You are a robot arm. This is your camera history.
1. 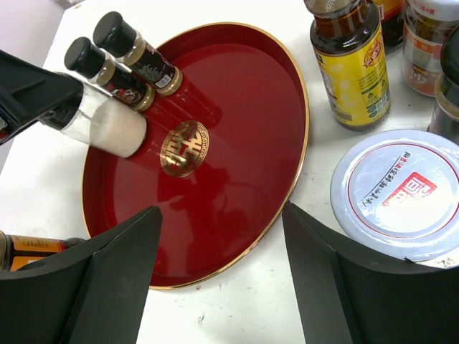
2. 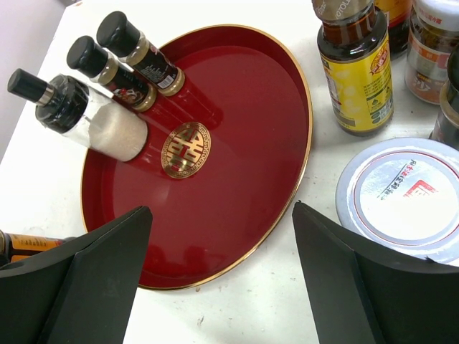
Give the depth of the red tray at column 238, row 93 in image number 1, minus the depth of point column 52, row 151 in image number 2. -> -0.166m.
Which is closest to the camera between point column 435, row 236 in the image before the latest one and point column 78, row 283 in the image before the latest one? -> Point column 78, row 283 in the image before the latest one.
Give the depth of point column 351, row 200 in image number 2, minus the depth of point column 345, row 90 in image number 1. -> -0.046m.
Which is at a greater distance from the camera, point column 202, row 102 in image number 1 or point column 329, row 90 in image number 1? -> Point column 202, row 102 in image number 1.
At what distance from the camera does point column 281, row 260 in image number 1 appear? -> Approximately 0.237m.
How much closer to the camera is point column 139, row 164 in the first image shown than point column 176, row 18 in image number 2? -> 0.066m.
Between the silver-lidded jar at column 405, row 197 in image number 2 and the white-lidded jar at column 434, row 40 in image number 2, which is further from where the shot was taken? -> The white-lidded jar.
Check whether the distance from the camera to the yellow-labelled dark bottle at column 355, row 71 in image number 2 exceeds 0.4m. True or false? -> False.
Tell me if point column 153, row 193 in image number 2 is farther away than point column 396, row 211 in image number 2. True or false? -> True.
